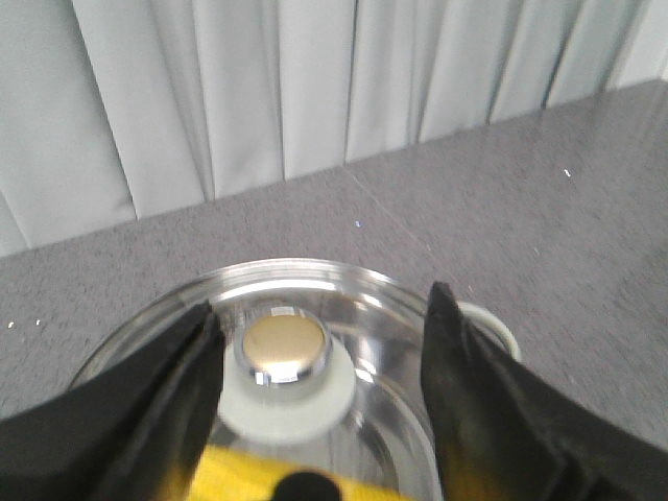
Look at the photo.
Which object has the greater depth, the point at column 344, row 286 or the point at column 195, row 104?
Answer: the point at column 195, row 104
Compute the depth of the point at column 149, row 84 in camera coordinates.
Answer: about 51.2 cm
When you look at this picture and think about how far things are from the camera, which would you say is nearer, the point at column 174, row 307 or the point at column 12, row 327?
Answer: the point at column 174, row 307
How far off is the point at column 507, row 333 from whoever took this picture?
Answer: about 33.0 cm
